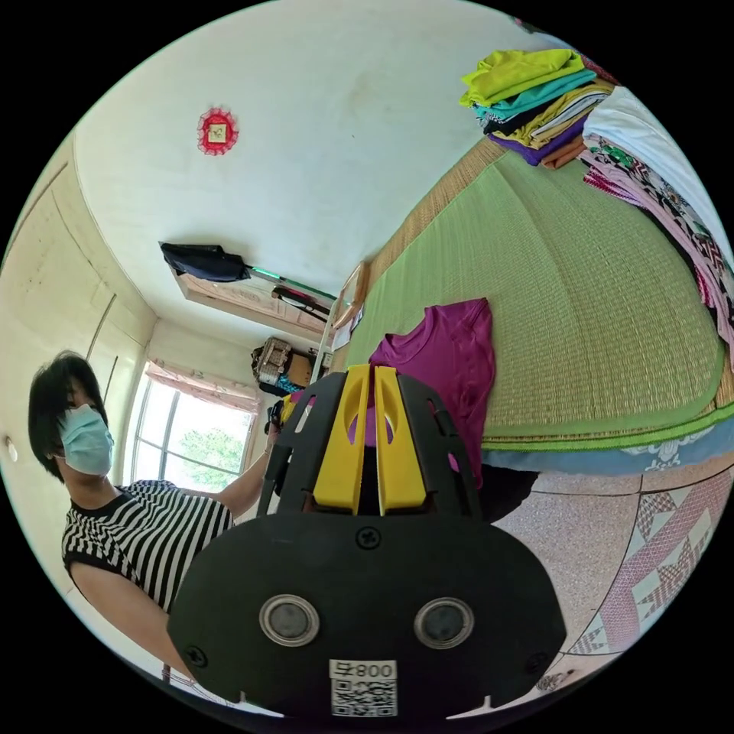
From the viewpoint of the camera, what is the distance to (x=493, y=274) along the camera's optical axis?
415 millimetres

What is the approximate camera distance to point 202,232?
1157 mm

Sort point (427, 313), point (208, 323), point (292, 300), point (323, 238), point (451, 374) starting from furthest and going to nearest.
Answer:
point (208, 323) → point (292, 300) → point (323, 238) → point (427, 313) → point (451, 374)

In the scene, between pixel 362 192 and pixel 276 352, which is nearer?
pixel 362 192

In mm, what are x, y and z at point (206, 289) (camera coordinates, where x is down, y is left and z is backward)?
(-1021, 2035, -2075)

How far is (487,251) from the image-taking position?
1.457ft

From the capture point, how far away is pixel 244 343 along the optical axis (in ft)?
10.943

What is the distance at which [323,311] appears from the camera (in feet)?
6.081

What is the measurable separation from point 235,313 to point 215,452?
249.6 cm

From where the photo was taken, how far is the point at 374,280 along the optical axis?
4.046 feet

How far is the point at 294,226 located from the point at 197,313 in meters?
2.498

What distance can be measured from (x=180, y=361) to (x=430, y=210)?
4.240 m

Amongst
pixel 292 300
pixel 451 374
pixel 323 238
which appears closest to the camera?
pixel 451 374

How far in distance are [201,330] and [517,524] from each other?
14.985 feet

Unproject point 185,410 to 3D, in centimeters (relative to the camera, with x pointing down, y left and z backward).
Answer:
(68.6, 333.3, -294.9)

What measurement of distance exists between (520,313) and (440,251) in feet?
1.490

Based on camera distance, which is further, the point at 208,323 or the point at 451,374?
the point at 208,323

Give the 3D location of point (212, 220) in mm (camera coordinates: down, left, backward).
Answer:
(-1098, 1155, -1058)

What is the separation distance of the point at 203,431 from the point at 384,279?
12.915 ft

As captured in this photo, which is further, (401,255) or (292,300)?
(292,300)

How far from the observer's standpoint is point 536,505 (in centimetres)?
60.1

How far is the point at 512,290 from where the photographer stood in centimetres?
35.7

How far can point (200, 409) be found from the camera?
3059 millimetres
